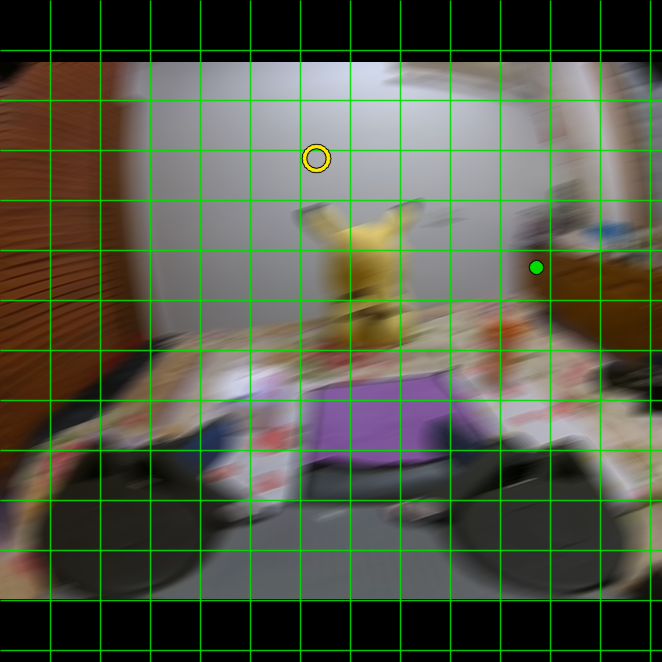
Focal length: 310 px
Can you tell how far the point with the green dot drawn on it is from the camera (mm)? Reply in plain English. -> From where the picture was taken, the point with the green dot drawn on it is about 1666 mm away.
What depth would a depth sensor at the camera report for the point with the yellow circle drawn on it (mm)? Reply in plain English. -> The depth of the point with the yellow circle drawn on it is 1599 mm.
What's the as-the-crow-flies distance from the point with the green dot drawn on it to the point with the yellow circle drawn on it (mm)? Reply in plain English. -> The distance from the point with the green dot drawn on it to the point with the yellow circle drawn on it is 1558 mm.
